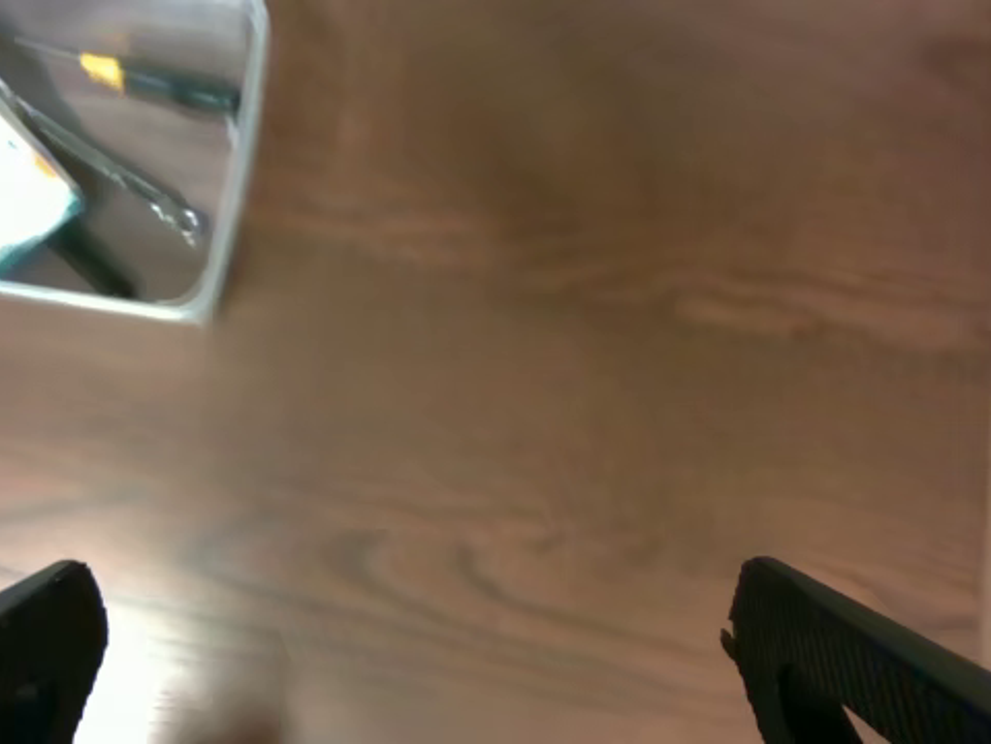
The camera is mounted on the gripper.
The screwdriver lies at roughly 43 cm from the camera.
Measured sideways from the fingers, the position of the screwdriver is 18 cm to the left.
